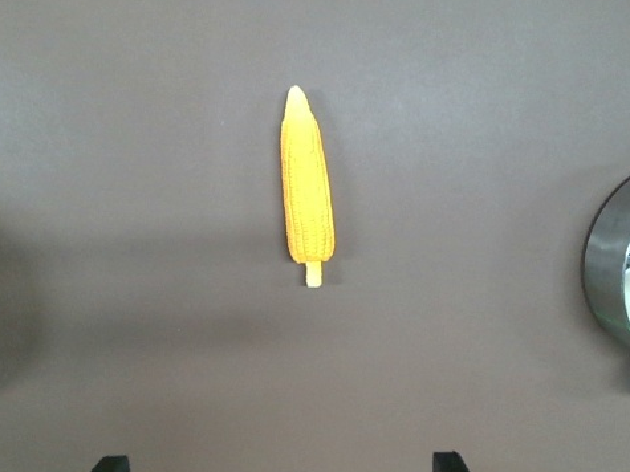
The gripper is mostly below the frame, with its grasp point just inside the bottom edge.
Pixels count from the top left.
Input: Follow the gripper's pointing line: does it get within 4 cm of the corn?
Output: Nope.
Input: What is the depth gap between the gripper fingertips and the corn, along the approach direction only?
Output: 37.3 cm.
